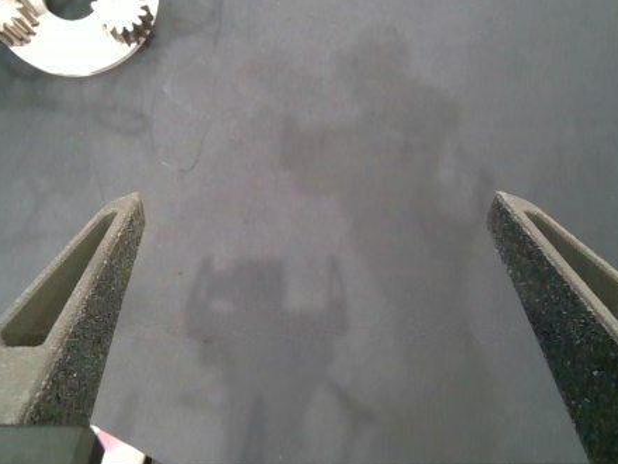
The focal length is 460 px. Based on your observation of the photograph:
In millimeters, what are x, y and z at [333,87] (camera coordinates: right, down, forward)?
(20, -122, 389)

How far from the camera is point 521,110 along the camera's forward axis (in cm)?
40.7

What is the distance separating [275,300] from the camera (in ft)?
1.241

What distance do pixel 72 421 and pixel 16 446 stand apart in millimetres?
17

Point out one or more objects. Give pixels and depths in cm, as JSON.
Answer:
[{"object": "disc", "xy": [66, 52], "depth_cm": 35.6}]

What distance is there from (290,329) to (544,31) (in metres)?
0.340

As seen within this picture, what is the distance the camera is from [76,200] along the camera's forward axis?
36.1 cm

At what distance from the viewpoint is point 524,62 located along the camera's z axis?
40.9cm

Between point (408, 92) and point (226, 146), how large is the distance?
0.162m

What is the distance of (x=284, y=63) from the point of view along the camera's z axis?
38.4 cm

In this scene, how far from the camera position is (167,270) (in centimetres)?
36.8

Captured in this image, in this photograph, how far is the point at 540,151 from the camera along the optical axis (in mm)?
408

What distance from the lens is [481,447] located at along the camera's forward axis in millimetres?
395

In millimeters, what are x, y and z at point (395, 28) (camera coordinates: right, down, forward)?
(73, -175, 396)

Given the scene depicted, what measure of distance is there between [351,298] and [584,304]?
0.982 ft

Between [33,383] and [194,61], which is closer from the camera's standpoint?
[33,383]

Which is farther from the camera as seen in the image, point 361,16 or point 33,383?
point 361,16

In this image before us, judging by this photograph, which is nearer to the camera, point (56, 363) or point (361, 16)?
point (56, 363)
